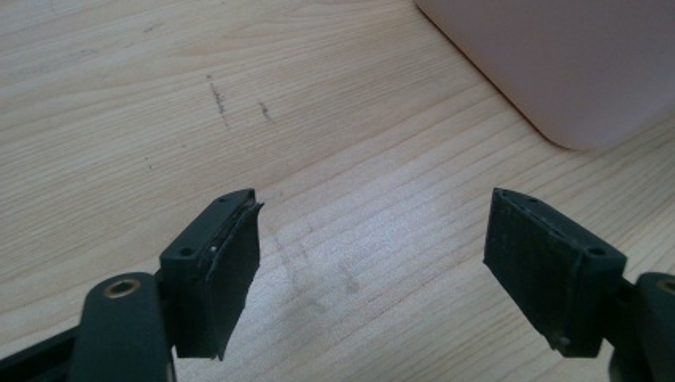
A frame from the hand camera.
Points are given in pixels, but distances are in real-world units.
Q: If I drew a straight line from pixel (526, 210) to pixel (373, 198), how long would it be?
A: 81 mm
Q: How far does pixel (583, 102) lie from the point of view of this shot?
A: 141 mm
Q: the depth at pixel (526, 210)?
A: 86 mm
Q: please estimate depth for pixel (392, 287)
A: 144 mm
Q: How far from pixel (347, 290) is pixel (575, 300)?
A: 89 mm
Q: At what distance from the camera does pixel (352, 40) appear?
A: 204 mm
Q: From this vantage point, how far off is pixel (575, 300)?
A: 70 mm
